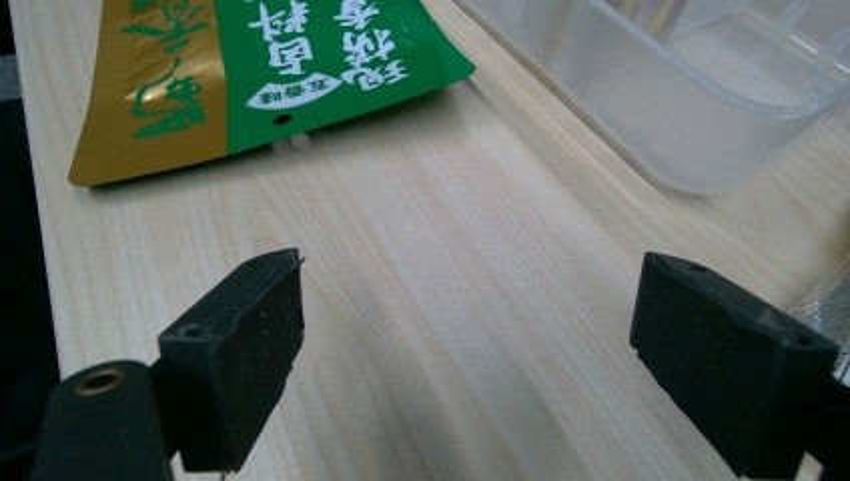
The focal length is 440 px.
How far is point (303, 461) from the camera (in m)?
0.122
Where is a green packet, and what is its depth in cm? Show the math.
Pixel: (229, 75)
Edge pixels: (93, 93), (423, 93)
Span in pixels = 423 - 93 = 330 px
True span ≈ 14.9 cm
Depth = focal length × true span / span in pixels = 440 × 14.9 / 330 = 19.9 cm
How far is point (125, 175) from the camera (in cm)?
16.9
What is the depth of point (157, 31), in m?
0.210
